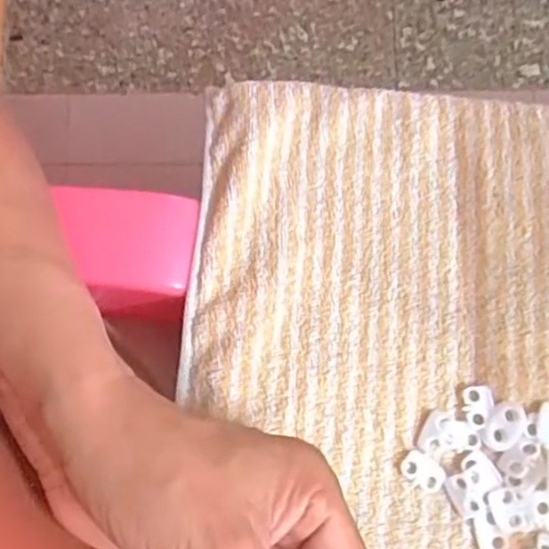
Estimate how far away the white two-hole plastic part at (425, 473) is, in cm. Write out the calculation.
Edges: (403, 457), (442, 486)
Physical size ≈ 2.1 cm
Size in pixels = sqrt((442 - 403)^2 + (486 - 457)^2) = 49 px
Focal length ≈ 680 px
Distance from the camera = focal length * physical size / size in pixels = 680 * 2.1 / 49 = 29.1 cm
